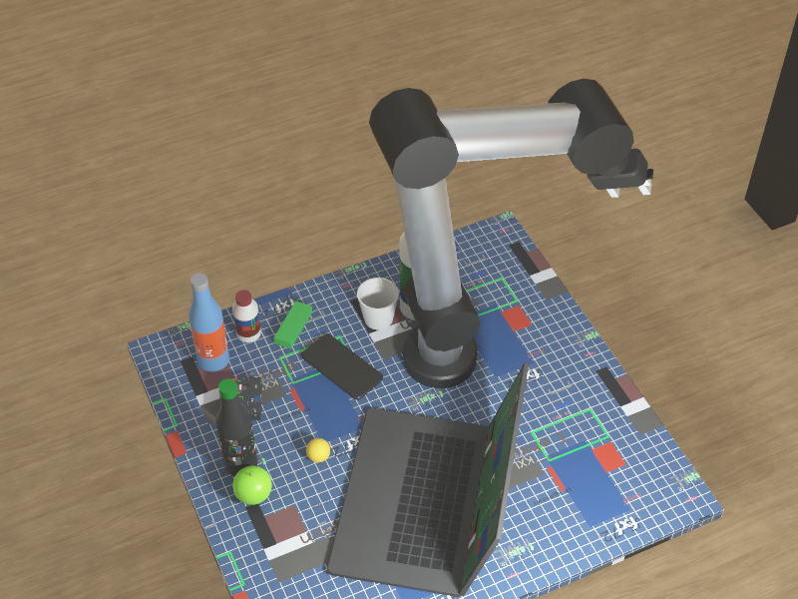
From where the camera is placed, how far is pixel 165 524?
320.3 cm

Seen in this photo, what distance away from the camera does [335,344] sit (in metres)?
2.494

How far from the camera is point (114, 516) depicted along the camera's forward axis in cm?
321.7

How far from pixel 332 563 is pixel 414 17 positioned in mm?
2664

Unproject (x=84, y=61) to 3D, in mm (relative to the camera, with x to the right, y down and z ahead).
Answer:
(-1034, -781, 4313)

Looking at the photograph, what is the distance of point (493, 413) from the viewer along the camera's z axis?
7.878 ft

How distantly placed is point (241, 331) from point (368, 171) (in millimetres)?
1576

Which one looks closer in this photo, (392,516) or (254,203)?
(392,516)

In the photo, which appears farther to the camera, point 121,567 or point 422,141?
point 121,567

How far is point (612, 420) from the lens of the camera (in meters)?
2.391

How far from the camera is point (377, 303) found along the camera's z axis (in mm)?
2552

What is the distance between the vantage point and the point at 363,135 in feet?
13.400

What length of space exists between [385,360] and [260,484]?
0.375 m

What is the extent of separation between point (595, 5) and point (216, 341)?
2.561 metres

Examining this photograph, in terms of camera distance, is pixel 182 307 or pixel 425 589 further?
pixel 182 307

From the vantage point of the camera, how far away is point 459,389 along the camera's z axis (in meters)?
2.436

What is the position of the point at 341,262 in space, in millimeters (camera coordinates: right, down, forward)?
(-164, -107, 3748)
